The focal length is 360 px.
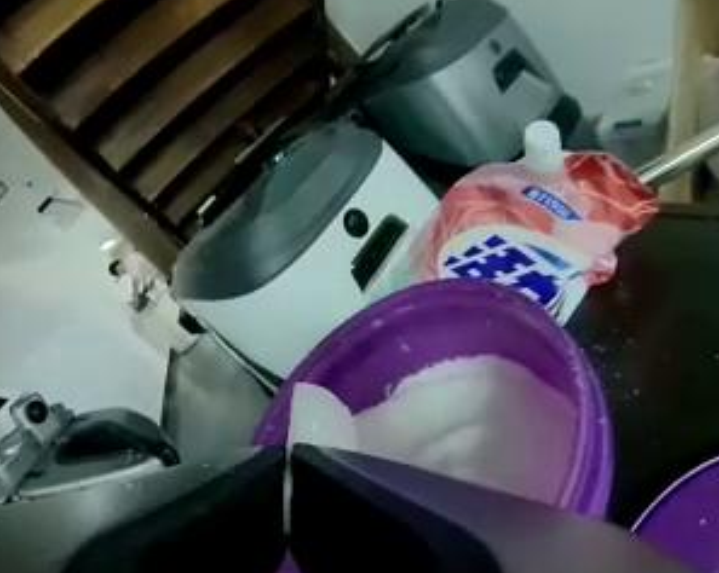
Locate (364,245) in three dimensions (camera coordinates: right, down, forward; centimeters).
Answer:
(0.9, -7.2, 64.7)

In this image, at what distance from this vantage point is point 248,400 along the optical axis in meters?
2.50

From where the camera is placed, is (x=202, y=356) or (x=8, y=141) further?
(x=202, y=356)

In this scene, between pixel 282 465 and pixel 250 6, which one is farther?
pixel 250 6

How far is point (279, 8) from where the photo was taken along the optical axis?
4.382 feet

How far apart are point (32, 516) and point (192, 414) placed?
3.33m

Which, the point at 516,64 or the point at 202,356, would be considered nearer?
the point at 516,64

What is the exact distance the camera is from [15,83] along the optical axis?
2.107 feet

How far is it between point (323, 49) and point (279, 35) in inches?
13.54

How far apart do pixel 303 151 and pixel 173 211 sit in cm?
136.1

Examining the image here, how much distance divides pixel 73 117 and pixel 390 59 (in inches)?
39.75

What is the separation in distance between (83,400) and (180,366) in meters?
1.63

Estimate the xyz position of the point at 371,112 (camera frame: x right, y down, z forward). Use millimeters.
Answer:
(48, -517, 1031)

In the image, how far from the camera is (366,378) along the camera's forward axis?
23.8cm

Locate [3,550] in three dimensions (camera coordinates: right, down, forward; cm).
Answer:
(-5.4, 4.4, 3.4)

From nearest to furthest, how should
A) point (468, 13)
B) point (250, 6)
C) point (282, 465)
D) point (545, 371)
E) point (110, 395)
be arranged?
1. point (282, 465)
2. point (545, 371)
3. point (468, 13)
4. point (250, 6)
5. point (110, 395)

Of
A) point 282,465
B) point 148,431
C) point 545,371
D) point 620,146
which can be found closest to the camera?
point 282,465

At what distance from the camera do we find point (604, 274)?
0.30 meters

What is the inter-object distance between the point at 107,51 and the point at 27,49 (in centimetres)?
30.5

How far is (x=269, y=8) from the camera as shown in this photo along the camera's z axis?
1312 millimetres

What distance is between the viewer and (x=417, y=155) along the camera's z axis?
106.7cm

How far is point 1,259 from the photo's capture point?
229.9 cm

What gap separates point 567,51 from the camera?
98.3cm
